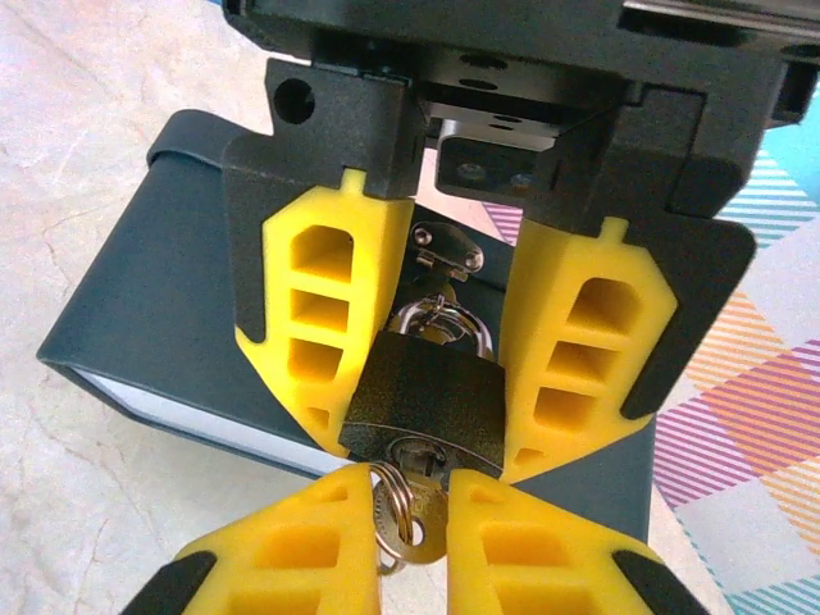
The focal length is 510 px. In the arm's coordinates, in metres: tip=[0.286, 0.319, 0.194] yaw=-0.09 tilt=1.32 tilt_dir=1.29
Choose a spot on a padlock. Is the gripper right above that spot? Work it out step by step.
Padlock: pixel (423, 390)
Going straight down, the gripper lands at: (412, 499)
Gap right in the picture ≈ -0.005 m (measured parallel to the ground, though from here the point appears right of the landing spot)
Gap up in the picture ≈ 0.018 m
Picture right, in the arm's axes = (cos(yaw), sin(yaw)) = (cos(-0.09), sin(-0.09)) = (0.996, -0.090)
Picture up, in the arm's axes = (-sin(yaw), cos(yaw)) = (0.090, 0.996)
Move = gap right × picture right + gap up × picture up = -0.005 × (0.996, -0.090) + 0.018 × (0.090, 0.996) = (-0.003, 0.018) m
Goal = tip + move = (0.286, 0.319) + (-0.003, 0.018) = (0.283, 0.337) m
Distance to move = √((-0.003)² + 0.018²) = 0.018 m
Lined up (within 0.02 m)? 0.018 < 0.02, so yes
